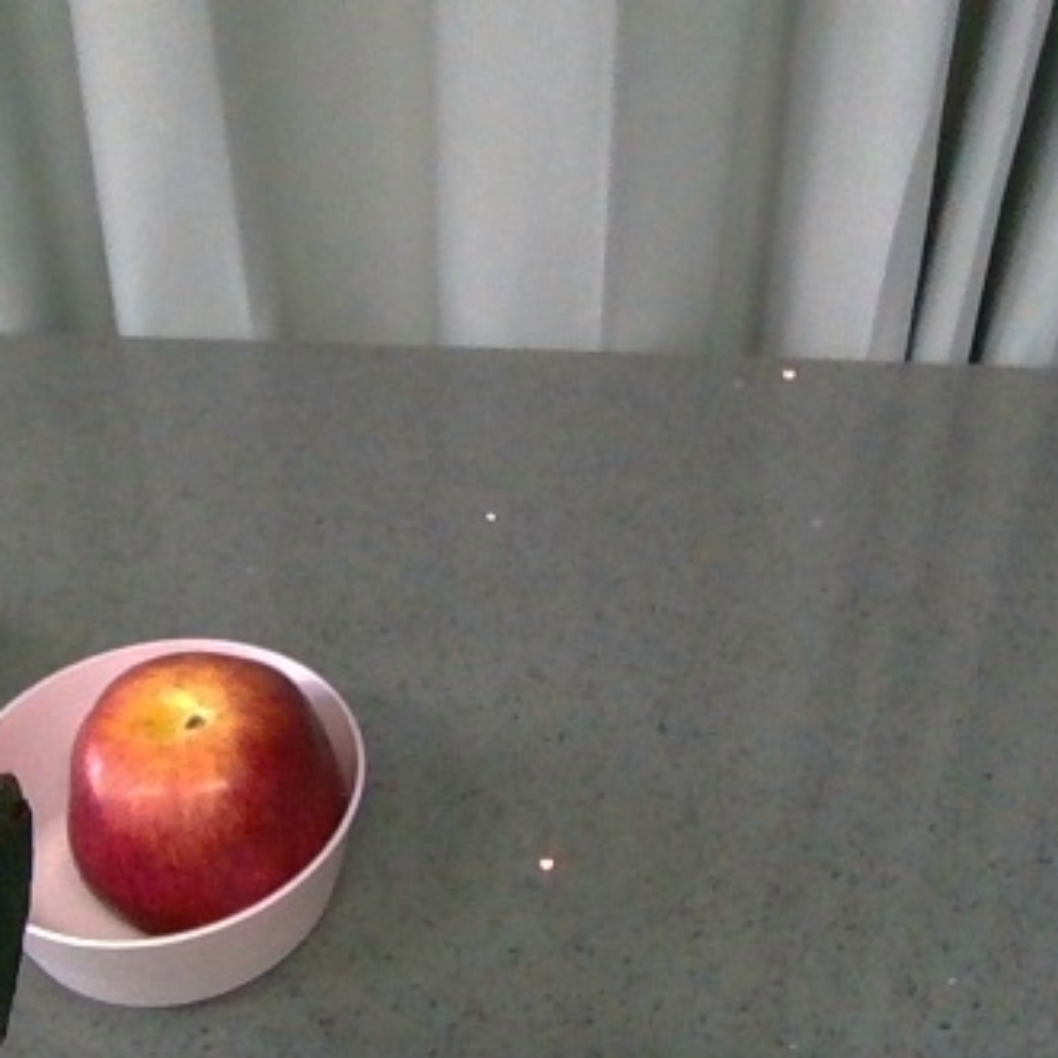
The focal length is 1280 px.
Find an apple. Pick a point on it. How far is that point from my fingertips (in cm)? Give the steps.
Where the fingertips would meet: at (551, 812), depth ≈ 10.0 cm
Apple: at (206, 781), depth ≈ 34.2 cm
Forward = object depth − fingertip depth = 34.2 − 10.0 = 24.2 cm
Right of the fingertips ≈ -7.4 cm
Down from the fingertips ≈ 4.6 cm
Total distance = √(forward² + right² + down²) = √(24.2² + (-7.4)² + 4.6²) = 25.7 cm
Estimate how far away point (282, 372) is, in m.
0.69
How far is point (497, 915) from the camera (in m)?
0.39
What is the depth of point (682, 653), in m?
0.49
